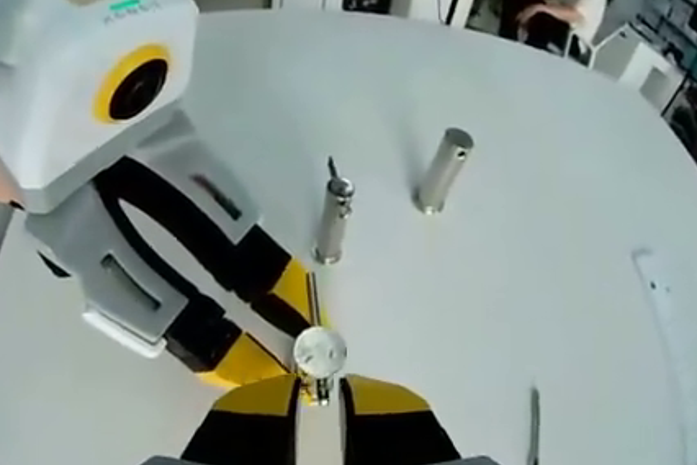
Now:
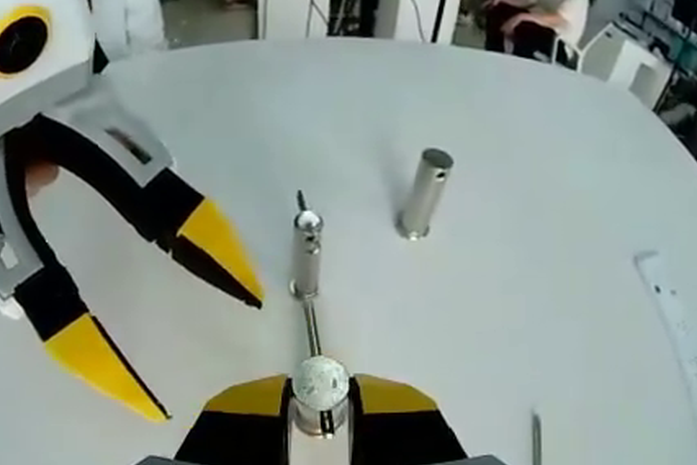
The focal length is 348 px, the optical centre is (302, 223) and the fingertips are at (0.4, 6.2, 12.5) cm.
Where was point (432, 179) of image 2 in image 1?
[453, 157]
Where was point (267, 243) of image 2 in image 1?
[292, 207]
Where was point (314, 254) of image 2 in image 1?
[344, 219]
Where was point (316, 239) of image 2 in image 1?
[347, 204]
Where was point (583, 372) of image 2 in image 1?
[580, 356]
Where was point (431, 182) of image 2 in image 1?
[451, 160]
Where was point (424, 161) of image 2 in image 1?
[446, 139]
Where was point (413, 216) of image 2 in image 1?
[430, 192]
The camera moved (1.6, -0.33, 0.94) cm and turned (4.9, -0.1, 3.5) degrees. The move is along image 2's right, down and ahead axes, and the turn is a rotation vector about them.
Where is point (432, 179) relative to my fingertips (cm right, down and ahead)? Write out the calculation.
Match in image 1: (453, 157)
Lens distortion: too large to triangulate
Depth by eye ≈ 19.3 cm
Right of the camera ≈ 7.6 cm
Down from the camera ≈ -2.6 cm
Offset = (right, down, depth) - fingertips = (7.6, -2.6, 19.3) - (0.4, 6.2, 12.5) = (7.2, -8.8, 6.8) cm
Between the fingers? no
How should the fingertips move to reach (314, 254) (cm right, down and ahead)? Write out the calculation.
Match in image 1: (344, 219)
Lens distortion: small
With the camera's turn undone = (344, 219) rotated by (-4.9, 0.1, -3.5) degrees = (345, 246)
Shift in x = 345 - 314 = 31 px
Pixels from centre = 345 - 302 = 43 px
Depth = (focal length × move right - pixels from centre × move ahead) / shift = (348 × 1.6 - 43 × 0.94) / 31 = (556.8 - 40.42) / 31 = 516.38 / 31 = 16.7 cm
Right of the camera = (x - centre x) × depth / focal length = (314 - 302) × 16.7 / 348 = 0.6 cm
Down from the camera = (y - centre y) × depth / focal length = (254 - 223) × 16.7 / 348 = 1.5 cm
Offset = (right, down, depth) - fingertips = (0.6, 1.5, 16.7) - (0.4, 6.2, 12.5) = (0.2, -4.7, 4.2) cm
Between the fingers? no
